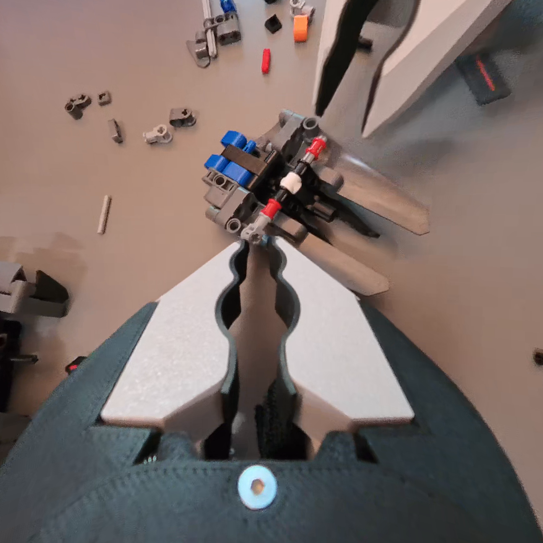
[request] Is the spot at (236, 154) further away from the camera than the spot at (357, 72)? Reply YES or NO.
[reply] NO
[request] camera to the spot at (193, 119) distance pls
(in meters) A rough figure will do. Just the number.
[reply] 0.19
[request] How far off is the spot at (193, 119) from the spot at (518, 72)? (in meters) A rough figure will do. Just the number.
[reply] 0.18
